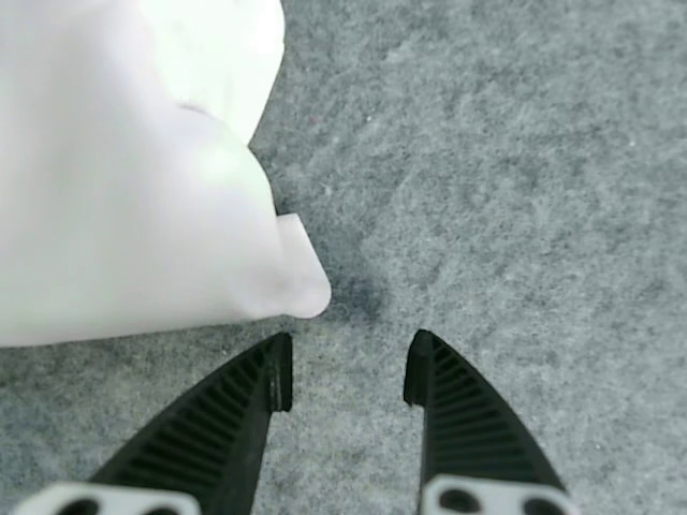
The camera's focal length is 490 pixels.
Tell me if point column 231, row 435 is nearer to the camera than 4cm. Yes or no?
no
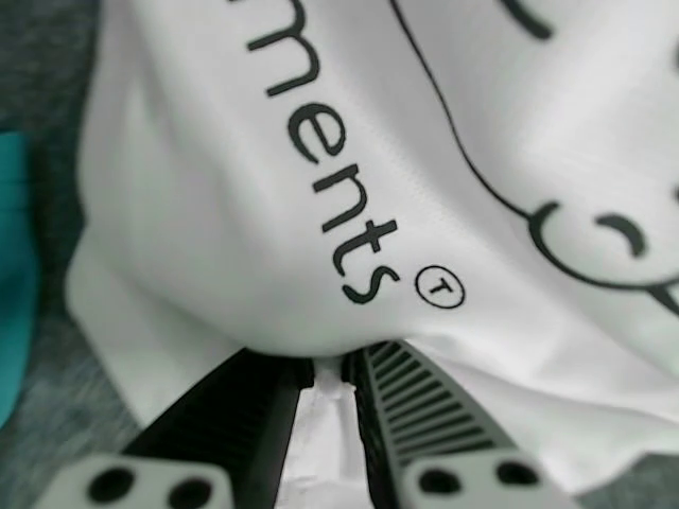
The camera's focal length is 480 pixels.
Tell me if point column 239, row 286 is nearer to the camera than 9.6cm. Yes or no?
no
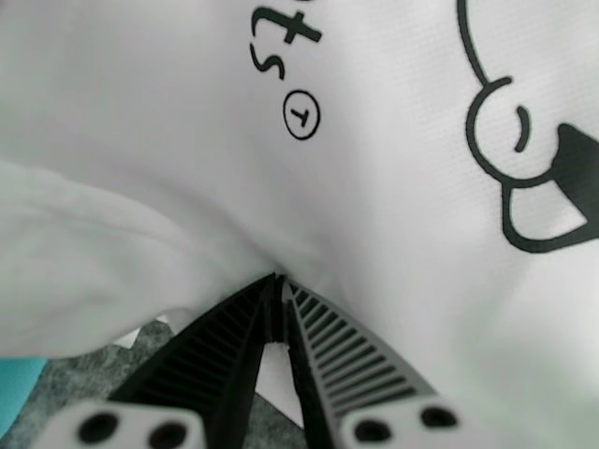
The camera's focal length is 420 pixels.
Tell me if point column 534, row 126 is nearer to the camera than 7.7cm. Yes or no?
no
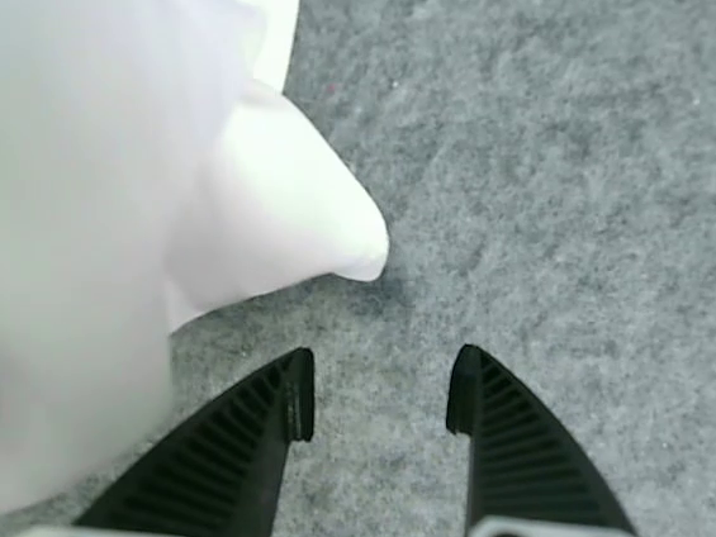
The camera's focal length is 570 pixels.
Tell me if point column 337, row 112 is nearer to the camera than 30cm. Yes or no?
yes
